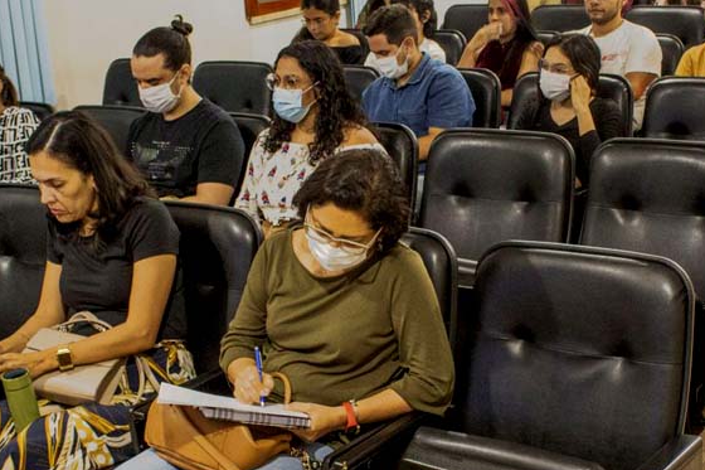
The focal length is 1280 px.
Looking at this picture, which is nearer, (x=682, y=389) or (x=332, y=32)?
(x=682, y=389)

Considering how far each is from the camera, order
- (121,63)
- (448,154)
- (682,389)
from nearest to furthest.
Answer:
(682,389), (448,154), (121,63)

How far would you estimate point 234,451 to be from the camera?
2.59 metres

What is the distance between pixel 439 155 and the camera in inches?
157

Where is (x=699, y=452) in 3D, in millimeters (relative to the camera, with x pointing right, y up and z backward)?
(665, -417, -2434)

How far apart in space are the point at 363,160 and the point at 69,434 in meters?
0.90

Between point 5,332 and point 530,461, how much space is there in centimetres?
186

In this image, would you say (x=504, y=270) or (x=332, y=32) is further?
(x=332, y=32)

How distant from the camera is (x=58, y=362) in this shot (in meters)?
3.06

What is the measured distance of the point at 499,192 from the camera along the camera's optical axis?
3.88m

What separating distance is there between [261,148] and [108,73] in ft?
7.86

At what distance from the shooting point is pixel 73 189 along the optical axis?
3160 millimetres

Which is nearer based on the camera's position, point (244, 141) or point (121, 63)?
point (244, 141)

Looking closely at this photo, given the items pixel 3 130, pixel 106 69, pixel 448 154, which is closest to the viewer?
pixel 448 154

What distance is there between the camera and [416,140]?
424 centimetres

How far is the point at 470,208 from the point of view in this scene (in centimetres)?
393

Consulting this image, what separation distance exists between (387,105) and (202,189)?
3.62ft

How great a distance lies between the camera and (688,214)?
3511 millimetres

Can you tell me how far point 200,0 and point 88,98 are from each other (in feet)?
3.63

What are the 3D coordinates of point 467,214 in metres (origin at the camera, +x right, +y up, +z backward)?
(0.35, 0.06, -3.93)

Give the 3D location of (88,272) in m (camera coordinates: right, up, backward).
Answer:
(-0.66, -0.10, -3.23)

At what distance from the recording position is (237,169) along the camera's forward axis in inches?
165

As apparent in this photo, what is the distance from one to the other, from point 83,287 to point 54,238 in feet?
0.58
